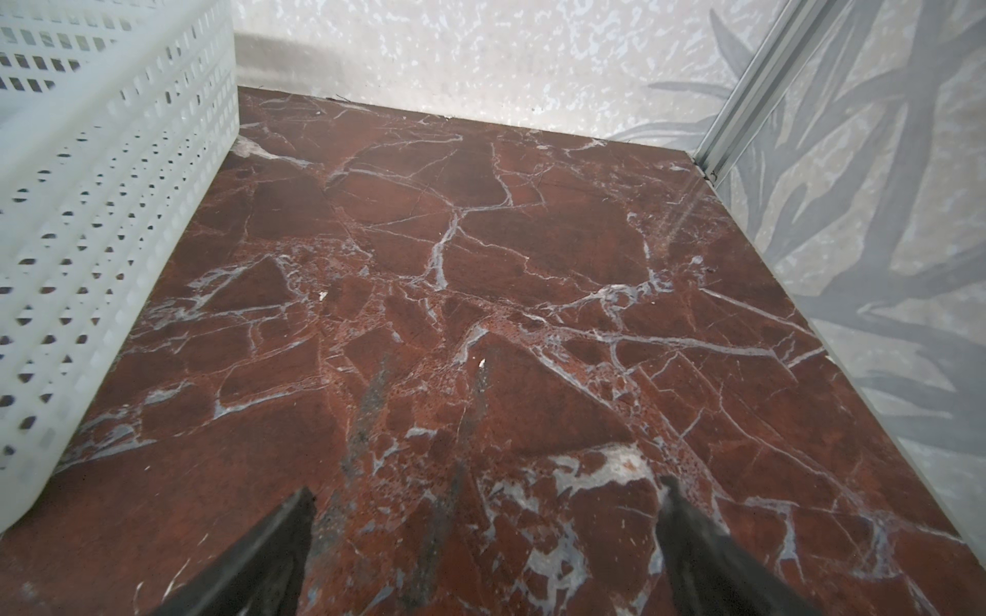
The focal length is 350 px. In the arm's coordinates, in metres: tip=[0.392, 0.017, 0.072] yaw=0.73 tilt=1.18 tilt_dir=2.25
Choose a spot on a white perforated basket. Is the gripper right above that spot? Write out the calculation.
White perforated basket: pixel (121, 116)
Going straight down, the gripper lands at: (457, 549)
Offset right in the image ~ -0.158 m
Offset up in the image ~ 0.136 m
Image right, in the arm's axes = (cos(yaw), sin(yaw)) = (cos(0.73), sin(0.73)) = (0.745, 0.667)
Image up, in the arm's axes = (-sin(yaw), cos(yaw)) = (-0.667, 0.745)
Move = offset right * image right + offset up * image up = -0.158 * (0.745, 0.667) + 0.136 * (-0.667, 0.745) = (-0.208, -0.004) m
New position = tip + move = (0.392, 0.017) + (-0.208, -0.004) = (0.184, 0.013) m
Length of the move = sqrt((-0.208)**2 + (-0.004)**2) = 0.208 m
Lined up (within 0.02 m)? 0.208 >= 0.02, so no
